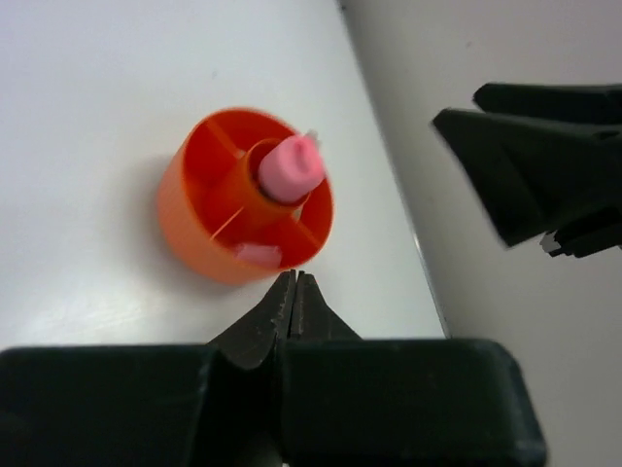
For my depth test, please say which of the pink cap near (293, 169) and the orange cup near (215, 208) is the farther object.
Probably the orange cup.
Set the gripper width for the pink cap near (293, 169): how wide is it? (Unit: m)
I'd put it at 0.050 m.
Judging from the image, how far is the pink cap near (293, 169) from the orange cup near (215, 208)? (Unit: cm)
~9.7 cm
